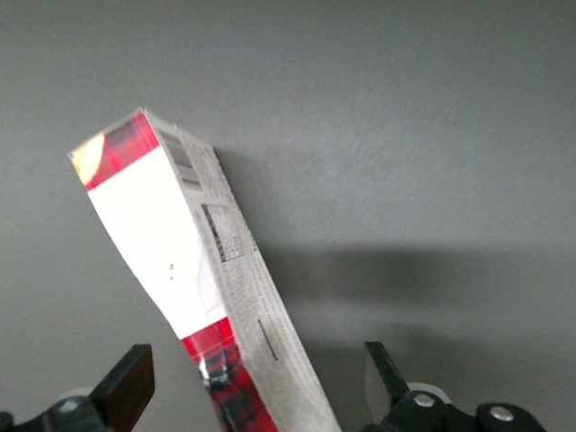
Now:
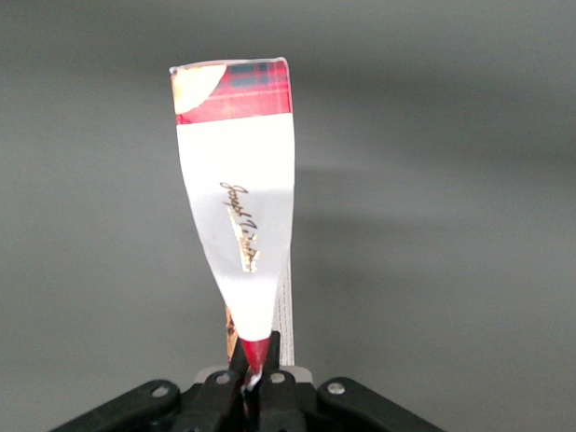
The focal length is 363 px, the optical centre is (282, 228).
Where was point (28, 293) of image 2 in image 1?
[79, 389]
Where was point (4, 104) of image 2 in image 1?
[60, 84]
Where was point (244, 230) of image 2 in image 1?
moved
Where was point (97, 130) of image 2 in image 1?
[192, 107]
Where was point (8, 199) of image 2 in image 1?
[58, 232]
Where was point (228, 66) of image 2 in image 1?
moved
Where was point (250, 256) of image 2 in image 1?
moved
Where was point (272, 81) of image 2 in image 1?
moved
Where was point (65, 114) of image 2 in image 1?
[144, 87]
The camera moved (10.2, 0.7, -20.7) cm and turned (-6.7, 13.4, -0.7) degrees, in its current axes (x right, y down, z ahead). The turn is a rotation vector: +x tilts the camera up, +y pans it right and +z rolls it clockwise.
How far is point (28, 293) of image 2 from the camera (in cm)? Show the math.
Same point in image 1: (79, 389)
Lens distortion: small
With the camera's turn undone = (79, 389) rotated by (6.7, -13.4, 0.7) degrees = (-40, 361)
Disparity in x = -40 - 28 = -68 px
Pixels from centre = -40 - 282 = -322 px
Depth = (focal length * move right - pixels from centre * move ahead) / disparity = (363 * 10.2 - (-322) * (-20.7)) / (-68) = (3702.6 - 6665.4) / (-68) = -2962.8 / (-68) = 43.6 cm
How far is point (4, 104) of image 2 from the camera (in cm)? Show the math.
Same point in image 1: (60, 84)
Lens distortion: small
With the camera's turn undone = (60, 84) rotated by (6.7, -13.4, 0.7) degrees = (-98, -10)
Disparity in y = -10 - 104 = -114 px
Pixels from centre = -10 - 228 = -238 px
Depth = (focal length * move down - pixels from centre * move ahead) / disparity = (363 * 0.7 - (-238) * (-20.7)) / (-114) = (254.1 - 4926.6) / (-114) = -4672.5 / (-114) = 41.0 cm
